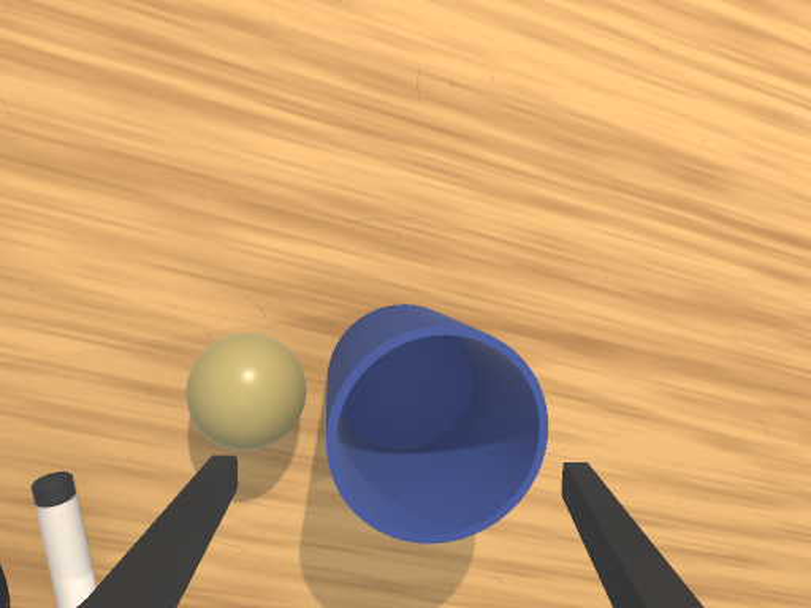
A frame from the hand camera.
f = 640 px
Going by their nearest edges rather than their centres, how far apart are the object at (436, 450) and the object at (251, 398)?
~0.7 cm
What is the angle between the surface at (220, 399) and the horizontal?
~22 degrees
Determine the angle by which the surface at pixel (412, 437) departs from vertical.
~90 degrees
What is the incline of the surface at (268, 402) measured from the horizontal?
~23 degrees
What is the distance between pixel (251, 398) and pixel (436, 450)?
~8.3 cm
